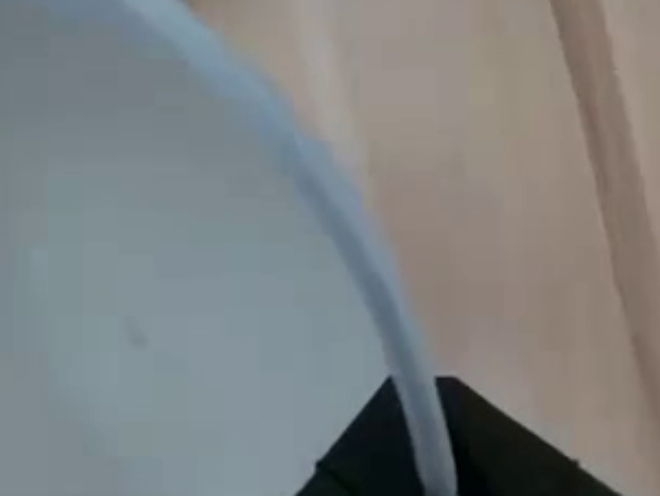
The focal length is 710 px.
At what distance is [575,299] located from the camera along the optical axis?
199mm

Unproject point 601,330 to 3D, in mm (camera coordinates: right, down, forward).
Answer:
(77, 23, 199)

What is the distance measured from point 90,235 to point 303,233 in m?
0.037

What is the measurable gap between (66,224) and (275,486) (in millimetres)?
56

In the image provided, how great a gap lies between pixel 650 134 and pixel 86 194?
0.151 metres

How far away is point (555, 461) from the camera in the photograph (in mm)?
74

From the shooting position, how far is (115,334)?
124mm

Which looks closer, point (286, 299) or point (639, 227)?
point (286, 299)

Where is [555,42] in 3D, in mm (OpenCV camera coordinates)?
(62, -56, 197)

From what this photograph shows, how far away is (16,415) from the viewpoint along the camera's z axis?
13.0 centimetres

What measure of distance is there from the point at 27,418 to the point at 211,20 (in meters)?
0.124

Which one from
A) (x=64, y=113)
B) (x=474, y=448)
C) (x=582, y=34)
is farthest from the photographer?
(x=582, y=34)

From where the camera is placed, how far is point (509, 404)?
0.663 ft

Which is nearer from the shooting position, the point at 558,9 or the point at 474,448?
the point at 474,448

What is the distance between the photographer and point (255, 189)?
0.110 meters

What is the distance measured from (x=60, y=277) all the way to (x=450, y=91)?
0.121 m

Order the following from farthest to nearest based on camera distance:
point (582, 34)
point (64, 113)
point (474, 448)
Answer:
point (582, 34) > point (64, 113) > point (474, 448)

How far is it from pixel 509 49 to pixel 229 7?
79 mm

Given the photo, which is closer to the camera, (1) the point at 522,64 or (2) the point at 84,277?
(2) the point at 84,277

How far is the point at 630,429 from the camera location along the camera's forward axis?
19.9 centimetres

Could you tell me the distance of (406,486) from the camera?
0.068 metres

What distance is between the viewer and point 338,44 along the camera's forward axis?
203mm

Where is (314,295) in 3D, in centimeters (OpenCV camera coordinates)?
(-0.2, 0.7, 11.1)
